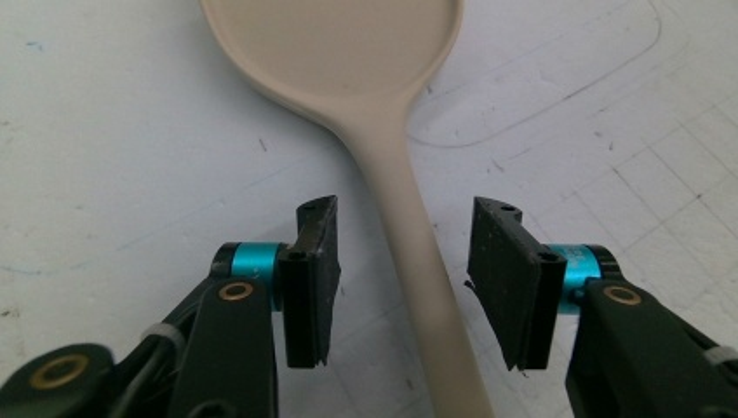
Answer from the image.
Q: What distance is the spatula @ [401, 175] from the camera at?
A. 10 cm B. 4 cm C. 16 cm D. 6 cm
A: A
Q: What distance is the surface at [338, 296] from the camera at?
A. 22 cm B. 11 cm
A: B
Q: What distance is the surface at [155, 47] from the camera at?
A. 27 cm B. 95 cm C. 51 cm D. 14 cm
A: D
